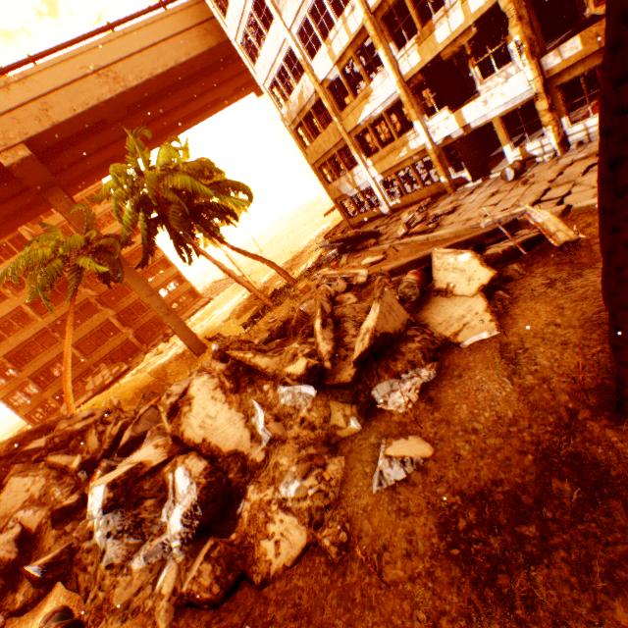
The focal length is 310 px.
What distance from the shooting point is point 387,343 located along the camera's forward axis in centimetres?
666

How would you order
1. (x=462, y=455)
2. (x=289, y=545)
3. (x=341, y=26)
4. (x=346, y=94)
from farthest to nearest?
(x=346, y=94) → (x=341, y=26) → (x=289, y=545) → (x=462, y=455)

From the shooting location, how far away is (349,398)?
648 centimetres

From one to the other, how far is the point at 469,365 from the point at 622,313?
2835mm

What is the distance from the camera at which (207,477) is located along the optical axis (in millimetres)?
6020

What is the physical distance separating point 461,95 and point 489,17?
11.3 feet

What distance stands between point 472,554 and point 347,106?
20.5m

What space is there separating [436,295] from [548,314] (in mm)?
2228

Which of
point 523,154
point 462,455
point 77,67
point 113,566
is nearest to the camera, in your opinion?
point 462,455

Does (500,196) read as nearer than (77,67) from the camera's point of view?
Yes

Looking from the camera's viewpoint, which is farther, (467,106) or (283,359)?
(467,106)

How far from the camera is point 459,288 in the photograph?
6.98 meters

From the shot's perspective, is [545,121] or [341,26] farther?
[341,26]

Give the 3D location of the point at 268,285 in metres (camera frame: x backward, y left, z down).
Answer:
(-31.03, 4.51, -2.86)

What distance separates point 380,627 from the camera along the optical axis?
3.60 metres

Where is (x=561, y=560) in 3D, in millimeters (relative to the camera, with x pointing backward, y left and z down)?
(-3225, -2544, 2534)

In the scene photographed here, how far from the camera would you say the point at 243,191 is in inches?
778

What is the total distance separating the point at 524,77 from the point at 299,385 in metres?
13.6

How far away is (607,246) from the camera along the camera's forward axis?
9.73 feet

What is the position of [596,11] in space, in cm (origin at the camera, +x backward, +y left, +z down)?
(-925, -831, -892)

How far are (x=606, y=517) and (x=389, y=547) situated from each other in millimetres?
2454

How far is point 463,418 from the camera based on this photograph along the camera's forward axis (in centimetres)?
504

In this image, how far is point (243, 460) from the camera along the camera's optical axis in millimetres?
6922
